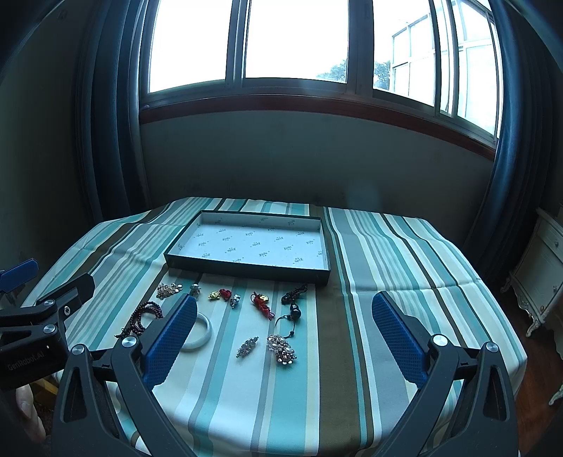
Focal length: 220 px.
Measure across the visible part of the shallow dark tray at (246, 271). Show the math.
Actual size ~ 34.9 cm
Edges: (176, 237), (326, 251)
Size in the image = sqrt((326 - 176)**2 + (251 - 237)**2) = 151 px
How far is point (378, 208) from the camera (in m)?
0.99
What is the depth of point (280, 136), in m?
0.85
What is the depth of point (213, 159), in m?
0.91
